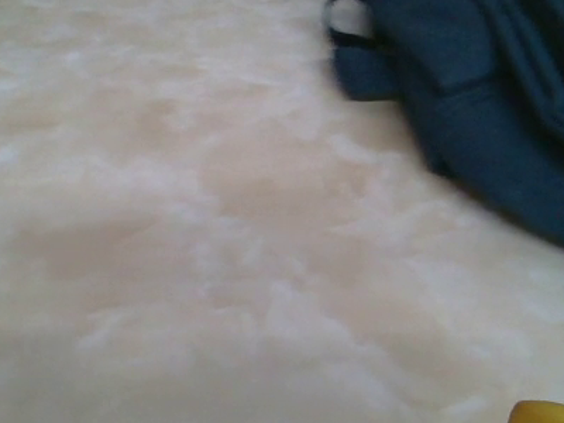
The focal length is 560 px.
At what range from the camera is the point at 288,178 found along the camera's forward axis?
9.44 inches

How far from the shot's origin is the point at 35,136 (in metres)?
0.249

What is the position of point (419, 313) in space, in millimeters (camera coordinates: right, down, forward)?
(47, 35, 197)

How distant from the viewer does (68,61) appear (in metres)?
0.293

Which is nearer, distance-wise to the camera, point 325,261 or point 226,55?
point 325,261

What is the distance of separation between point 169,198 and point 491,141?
13.0cm

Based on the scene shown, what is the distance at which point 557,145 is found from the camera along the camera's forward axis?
222 mm

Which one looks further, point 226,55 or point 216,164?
point 226,55

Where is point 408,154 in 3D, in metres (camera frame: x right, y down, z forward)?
(0.056, -0.025, 0.256)

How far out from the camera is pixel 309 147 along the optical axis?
25.5 cm

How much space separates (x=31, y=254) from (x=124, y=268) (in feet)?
0.122

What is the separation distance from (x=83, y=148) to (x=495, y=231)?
0.178m

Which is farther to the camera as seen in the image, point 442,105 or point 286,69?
point 286,69

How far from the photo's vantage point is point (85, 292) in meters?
0.192

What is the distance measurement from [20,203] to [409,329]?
0.521 ft

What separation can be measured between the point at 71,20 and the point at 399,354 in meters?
0.269

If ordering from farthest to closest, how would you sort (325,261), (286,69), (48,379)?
(286,69), (325,261), (48,379)

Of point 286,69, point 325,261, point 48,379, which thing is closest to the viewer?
point 48,379

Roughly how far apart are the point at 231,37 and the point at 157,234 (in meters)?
0.153

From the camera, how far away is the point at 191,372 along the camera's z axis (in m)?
0.174

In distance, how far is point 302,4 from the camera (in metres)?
0.350

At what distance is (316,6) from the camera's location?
34.9 centimetres

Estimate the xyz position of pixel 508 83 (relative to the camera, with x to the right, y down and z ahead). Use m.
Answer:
(0.091, -0.051, 0.234)
